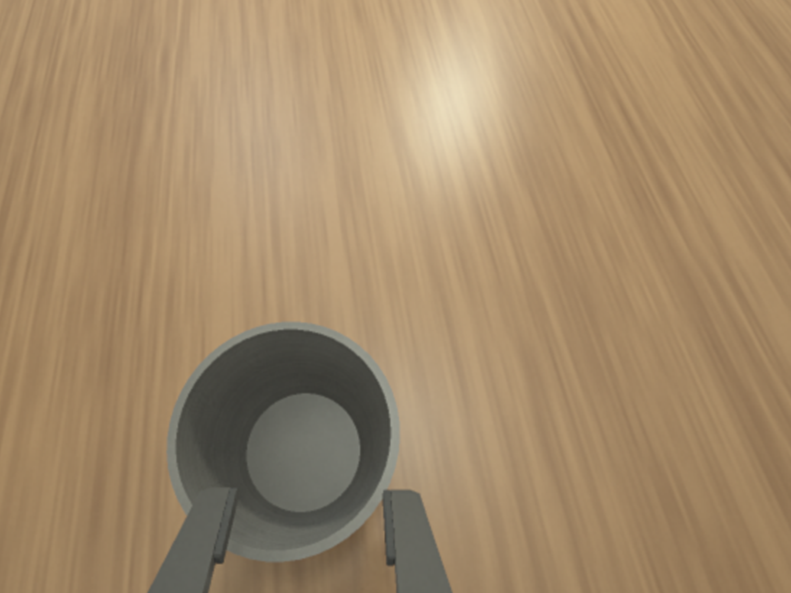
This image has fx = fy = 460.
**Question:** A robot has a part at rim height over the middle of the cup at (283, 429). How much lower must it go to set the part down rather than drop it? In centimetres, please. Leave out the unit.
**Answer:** 5.4

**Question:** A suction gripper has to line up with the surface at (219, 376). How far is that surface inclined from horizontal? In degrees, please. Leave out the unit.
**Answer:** 85

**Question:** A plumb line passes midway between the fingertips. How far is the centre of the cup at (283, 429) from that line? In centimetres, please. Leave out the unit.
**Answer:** 2.4

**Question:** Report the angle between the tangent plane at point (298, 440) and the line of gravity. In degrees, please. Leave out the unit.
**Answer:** 90

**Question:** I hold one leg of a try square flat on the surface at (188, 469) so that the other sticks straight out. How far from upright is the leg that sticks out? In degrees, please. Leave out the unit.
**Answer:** 86

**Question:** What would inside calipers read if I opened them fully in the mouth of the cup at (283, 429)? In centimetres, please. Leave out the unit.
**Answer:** 7.3

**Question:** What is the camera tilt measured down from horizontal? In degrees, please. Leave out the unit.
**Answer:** 64

